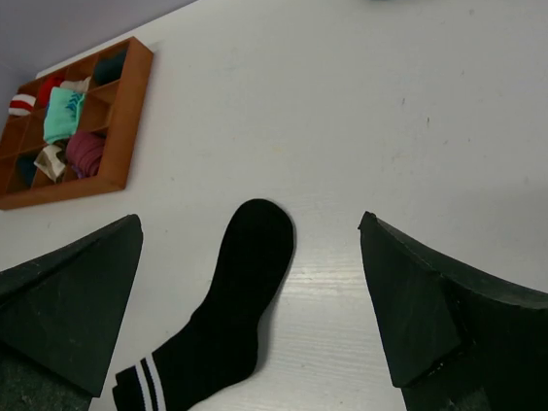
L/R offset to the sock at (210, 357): 5 centimetres to the left.
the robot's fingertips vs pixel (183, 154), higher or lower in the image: Lower.
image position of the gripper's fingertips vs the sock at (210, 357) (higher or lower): Higher.
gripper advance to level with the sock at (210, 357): 3 centimetres.
